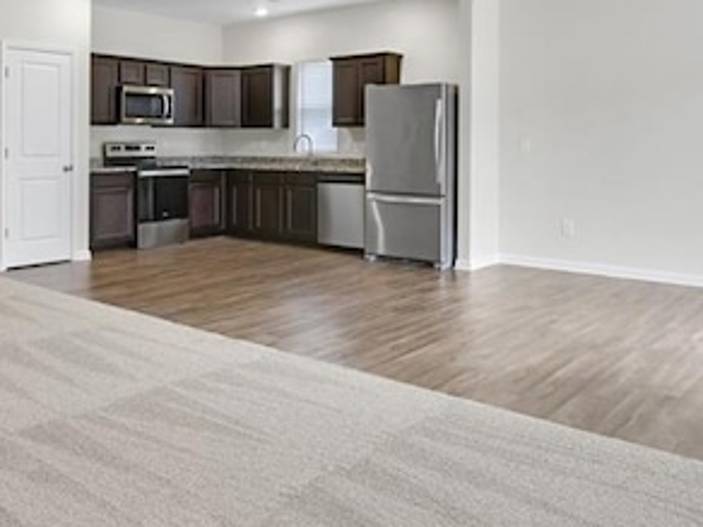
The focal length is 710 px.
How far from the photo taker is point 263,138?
29.1ft

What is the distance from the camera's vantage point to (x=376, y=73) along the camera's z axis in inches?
300

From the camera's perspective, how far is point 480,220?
702cm

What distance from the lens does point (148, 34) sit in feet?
26.2

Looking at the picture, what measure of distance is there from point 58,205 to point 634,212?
5096 mm

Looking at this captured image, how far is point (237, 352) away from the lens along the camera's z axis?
3.87 metres

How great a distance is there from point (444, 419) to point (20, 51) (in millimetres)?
4900

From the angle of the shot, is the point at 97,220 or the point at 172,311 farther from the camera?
the point at 97,220

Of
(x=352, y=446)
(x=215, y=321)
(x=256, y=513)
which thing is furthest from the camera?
(x=215, y=321)

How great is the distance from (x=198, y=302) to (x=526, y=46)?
4.00m

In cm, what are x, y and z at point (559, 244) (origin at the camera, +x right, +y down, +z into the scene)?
(182, -23, 704)

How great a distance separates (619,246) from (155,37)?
17.8 ft

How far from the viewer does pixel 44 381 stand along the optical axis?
319 cm

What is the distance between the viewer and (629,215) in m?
6.64

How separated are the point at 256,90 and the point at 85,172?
9.02 feet

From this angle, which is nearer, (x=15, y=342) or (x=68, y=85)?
(x=15, y=342)

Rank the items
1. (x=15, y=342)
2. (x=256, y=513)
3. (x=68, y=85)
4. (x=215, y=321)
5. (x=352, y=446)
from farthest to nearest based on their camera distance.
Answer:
(x=68, y=85)
(x=215, y=321)
(x=15, y=342)
(x=352, y=446)
(x=256, y=513)

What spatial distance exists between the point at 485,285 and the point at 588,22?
2.53m

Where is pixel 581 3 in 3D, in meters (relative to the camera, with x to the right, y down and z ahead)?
(1.98, -2.33, 6.56)

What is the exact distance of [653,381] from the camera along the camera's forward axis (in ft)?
12.8

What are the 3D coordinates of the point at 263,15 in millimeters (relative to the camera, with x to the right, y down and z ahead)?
(-1072, -3030, 8308)

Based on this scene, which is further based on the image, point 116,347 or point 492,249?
point 492,249

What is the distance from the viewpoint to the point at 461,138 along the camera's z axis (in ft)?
22.5
